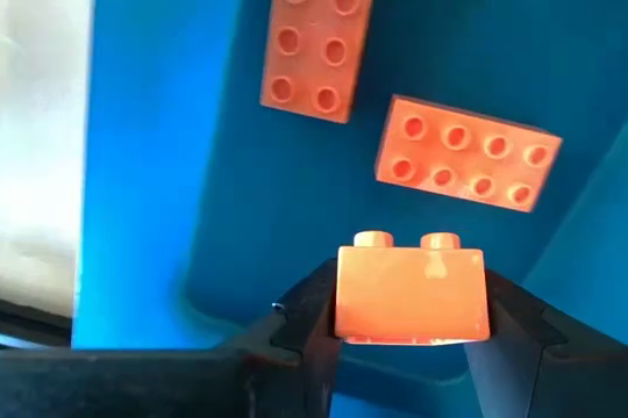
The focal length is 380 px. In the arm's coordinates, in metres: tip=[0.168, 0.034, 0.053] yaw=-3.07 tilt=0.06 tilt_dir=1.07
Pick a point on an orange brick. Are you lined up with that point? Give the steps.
Orange brick: pixel (412, 294)
Where the gripper would land: (393, 195)
Offset right in the image ~ 0.000 m
Offset up in the image ~ 0.012 m, after correcting for the viewing angle (in raw pixels, the point is below the landing spot)
Image right, in the arm's axes = (cos(yaw), sin(yaw)) = (cos(-3.07), sin(-3.07)) = (-0.997, -0.072)
Image up, in the arm's axes = (-sin(yaw), cos(yaw)) = (0.072, -0.997)
Move = offset right * image right + offset up * image up = 0.000 * (-0.997, -0.072) + 0.012 * (0.072, -0.997) = (0.001, -0.012) m
Goal = tip + move = (0.168, 0.034) + (0.001, -0.012) = (0.169, 0.022) m
Length of the move = sqrt(0.001**2 + (-0.012)**2) = 0.012 m
Lined up (within 0.02 m)? 0.012 < 0.02, so yes
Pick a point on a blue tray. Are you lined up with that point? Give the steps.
Blue tray: pixel (155, 174)
Where the gripper would land: (393, 195)
Offset right in the image ~ -0.090 m
Offset up in the image ~ 0.019 m
Image right, in the arm's axes = (cos(yaw), sin(yaw)) = (cos(-3.07), sin(-3.07)) = (-0.997, -0.072)
Image up, in the arm's axes = (-sin(yaw), cos(yaw)) = (0.072, -0.997)
Move = offset right * image right + offset up * image up = -0.090 * (-0.997, -0.072) + 0.019 * (0.072, -0.997) = (0.091, -0.012) m
Goal = tip + move = (0.168, 0.034) + (0.091, -0.012) = (0.259, 0.022) m
Length of the move = sqrt(0.091**2 + (-0.012)**2) = 0.092 m
Lined up (within 0.02 m)? 0.092 >= 0.02, so no
